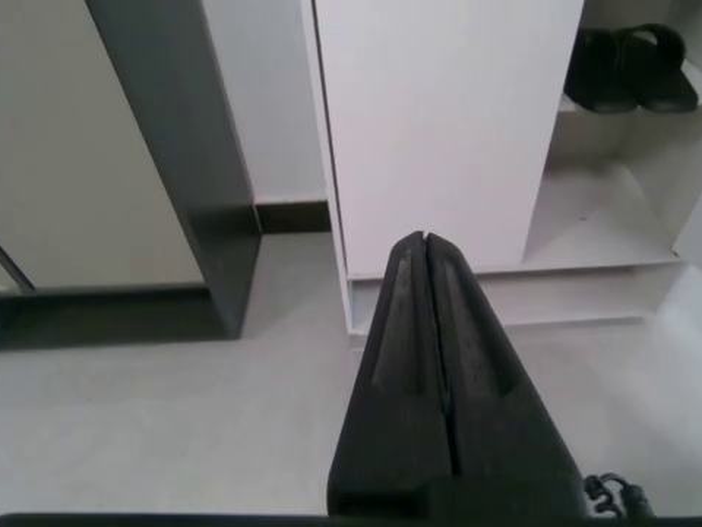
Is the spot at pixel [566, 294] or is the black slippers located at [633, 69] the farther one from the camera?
The spot at pixel [566, 294].
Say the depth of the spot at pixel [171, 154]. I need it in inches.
22 in.
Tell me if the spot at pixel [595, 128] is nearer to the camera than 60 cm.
No.
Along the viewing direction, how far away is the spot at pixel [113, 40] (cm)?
45 cm.
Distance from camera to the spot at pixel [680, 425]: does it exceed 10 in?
Yes.
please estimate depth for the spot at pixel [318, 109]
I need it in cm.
49 cm.
